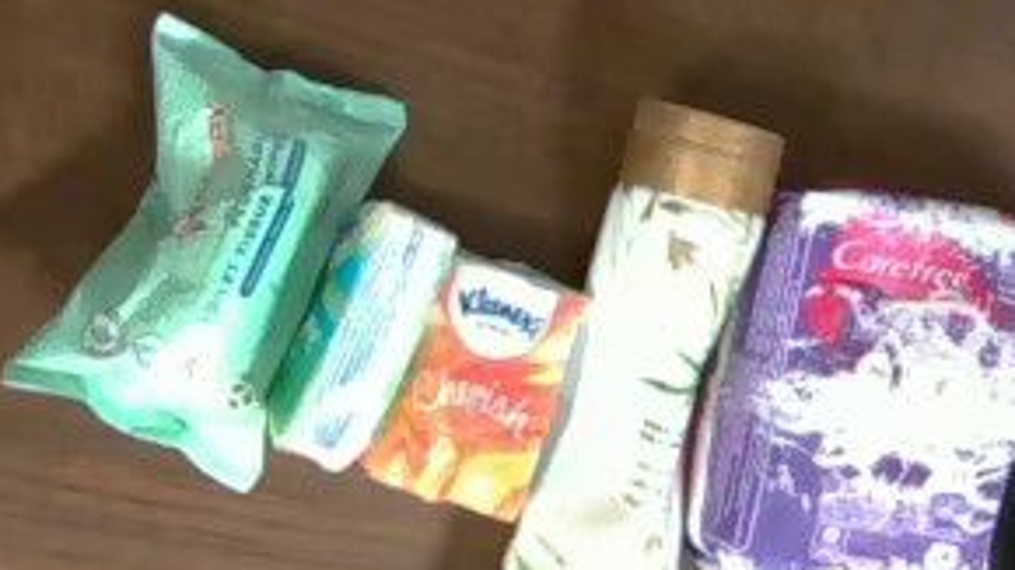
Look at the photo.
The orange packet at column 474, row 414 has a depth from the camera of 35 cm.
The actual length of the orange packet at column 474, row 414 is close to 7 cm.
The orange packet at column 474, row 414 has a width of 4 cm.
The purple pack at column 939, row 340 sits 34 cm from the camera.
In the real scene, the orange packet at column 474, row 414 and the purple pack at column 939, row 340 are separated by 14 cm, point to point.
